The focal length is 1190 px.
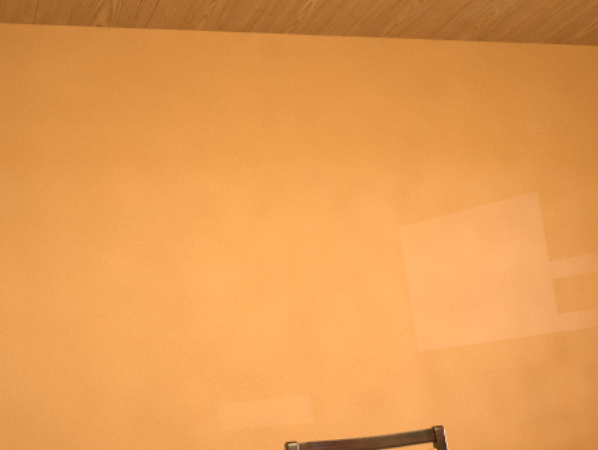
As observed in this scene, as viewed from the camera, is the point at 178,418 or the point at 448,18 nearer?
the point at 178,418

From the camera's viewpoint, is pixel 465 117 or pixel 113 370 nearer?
pixel 113 370

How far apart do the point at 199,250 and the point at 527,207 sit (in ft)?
5.66

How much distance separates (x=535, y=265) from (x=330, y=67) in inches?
56.2

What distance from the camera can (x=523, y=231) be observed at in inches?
238

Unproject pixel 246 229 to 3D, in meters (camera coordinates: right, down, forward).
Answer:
(-0.24, 0.02, 5.61)

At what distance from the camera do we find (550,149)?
6.18 meters

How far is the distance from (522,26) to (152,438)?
2.72 m

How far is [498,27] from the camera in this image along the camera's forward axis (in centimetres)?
599

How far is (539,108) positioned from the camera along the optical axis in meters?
6.21

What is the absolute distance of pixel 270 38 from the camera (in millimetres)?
5842

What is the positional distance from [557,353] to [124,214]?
2.25 metres

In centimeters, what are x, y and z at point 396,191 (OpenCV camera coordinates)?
(48, -17, 587)

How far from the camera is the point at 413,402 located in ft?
18.6

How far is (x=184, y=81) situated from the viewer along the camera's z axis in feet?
18.6

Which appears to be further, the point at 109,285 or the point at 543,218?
the point at 543,218

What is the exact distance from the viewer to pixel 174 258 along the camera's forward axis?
5.49m

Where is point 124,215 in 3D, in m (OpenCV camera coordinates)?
(-0.77, -0.04, 5.46)

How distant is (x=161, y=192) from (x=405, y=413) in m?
1.53

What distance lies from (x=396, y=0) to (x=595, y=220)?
1.62 meters

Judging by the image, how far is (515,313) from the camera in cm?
593
